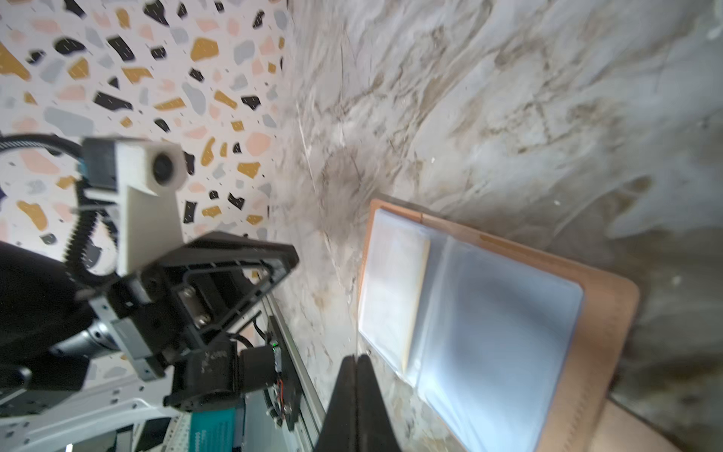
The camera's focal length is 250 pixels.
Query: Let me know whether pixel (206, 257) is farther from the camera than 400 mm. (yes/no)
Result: No.
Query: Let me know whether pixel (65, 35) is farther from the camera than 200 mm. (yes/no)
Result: Yes.
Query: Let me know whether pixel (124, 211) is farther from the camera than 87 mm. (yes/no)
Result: Yes.
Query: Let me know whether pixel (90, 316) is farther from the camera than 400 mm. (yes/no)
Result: No.
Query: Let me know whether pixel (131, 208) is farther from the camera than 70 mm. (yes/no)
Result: Yes.
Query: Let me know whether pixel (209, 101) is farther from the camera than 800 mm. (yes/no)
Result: No.
